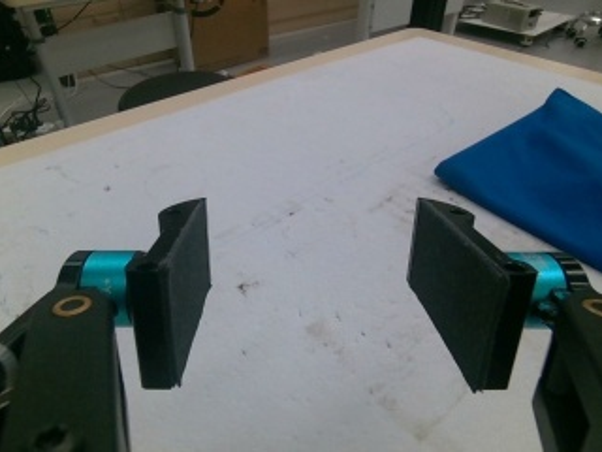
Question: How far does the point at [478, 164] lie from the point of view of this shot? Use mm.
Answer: About 337 millimetres

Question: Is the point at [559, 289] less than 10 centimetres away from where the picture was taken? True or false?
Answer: True

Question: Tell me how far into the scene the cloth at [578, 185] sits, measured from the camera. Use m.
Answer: About 0.317 metres

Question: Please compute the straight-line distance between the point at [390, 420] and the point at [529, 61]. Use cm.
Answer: About 55.1 centimetres

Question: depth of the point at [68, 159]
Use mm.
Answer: About 351 millimetres

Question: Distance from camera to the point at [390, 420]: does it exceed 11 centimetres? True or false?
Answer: True

